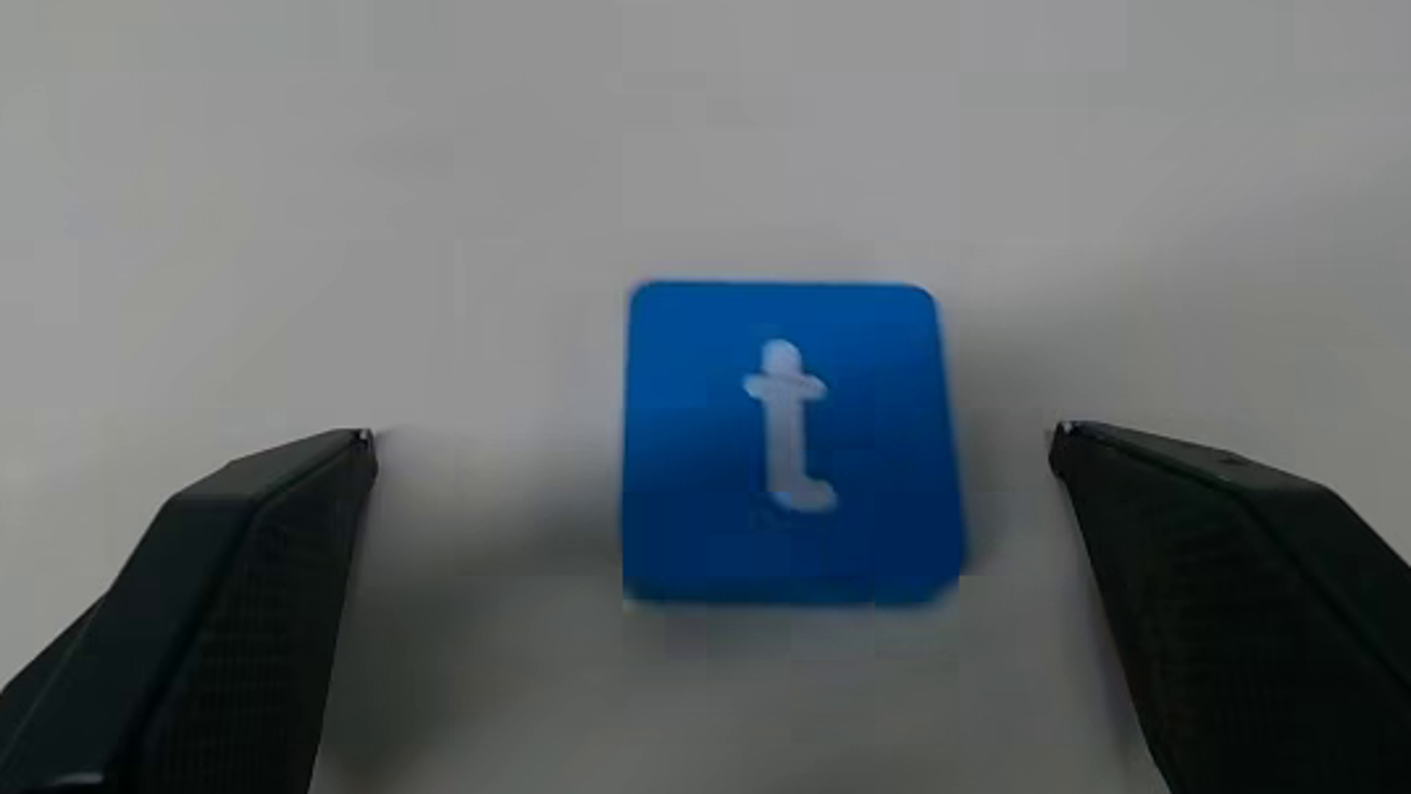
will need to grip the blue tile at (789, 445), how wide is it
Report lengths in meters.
~0.033 m
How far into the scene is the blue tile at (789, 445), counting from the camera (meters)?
~0.104 m
